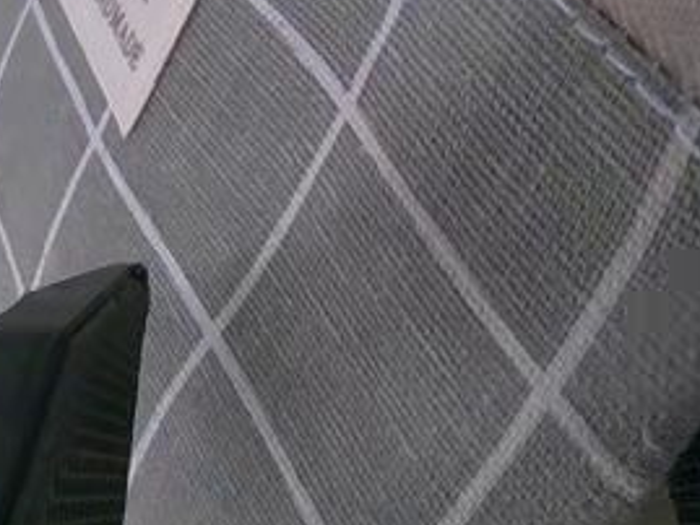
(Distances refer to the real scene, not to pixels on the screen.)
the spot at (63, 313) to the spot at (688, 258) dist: 4.8 cm
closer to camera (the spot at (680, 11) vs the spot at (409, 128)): The spot at (680, 11)
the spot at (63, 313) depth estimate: 8.3 cm
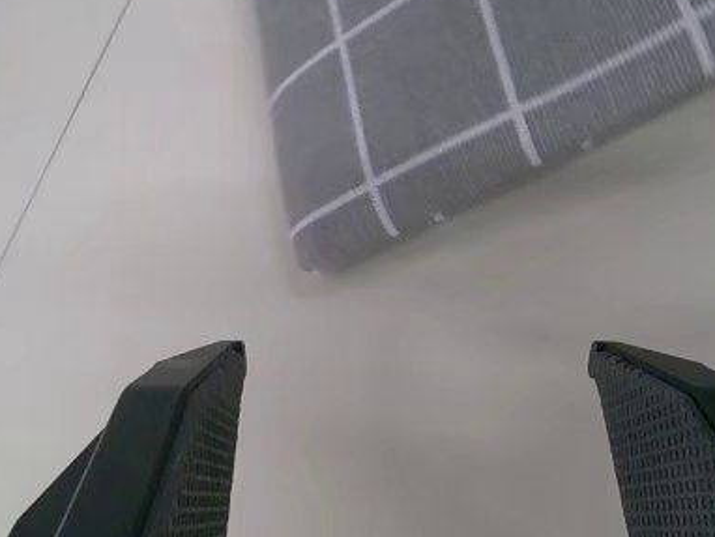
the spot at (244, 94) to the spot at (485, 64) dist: 8.4 cm
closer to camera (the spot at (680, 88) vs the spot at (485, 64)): The spot at (680, 88)
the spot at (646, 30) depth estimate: 13.6 cm
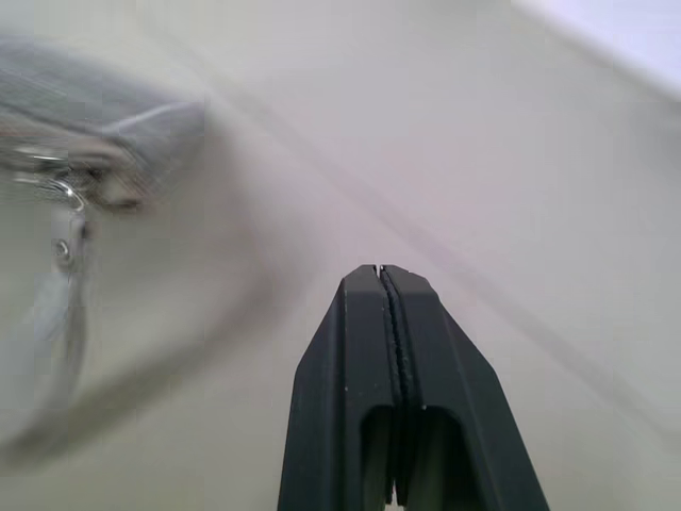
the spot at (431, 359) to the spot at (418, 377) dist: 0.4 cm
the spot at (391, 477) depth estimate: 6.4 cm
